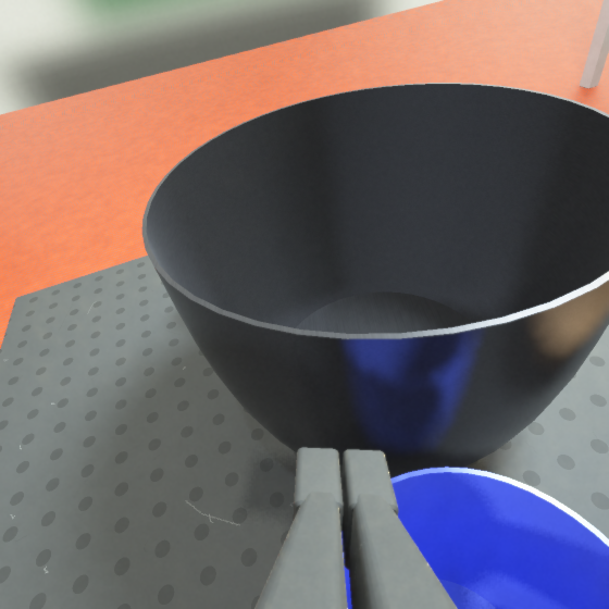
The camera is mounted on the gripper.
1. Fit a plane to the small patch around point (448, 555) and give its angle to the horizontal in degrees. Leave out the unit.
87
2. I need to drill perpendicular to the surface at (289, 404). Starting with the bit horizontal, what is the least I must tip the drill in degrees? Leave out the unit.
2
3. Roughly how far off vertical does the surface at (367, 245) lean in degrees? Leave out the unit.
17
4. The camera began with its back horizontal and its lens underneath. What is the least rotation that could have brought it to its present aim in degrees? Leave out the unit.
47
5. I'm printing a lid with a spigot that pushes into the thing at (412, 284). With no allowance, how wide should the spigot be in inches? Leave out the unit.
7.1
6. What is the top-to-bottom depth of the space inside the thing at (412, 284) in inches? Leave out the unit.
5.1
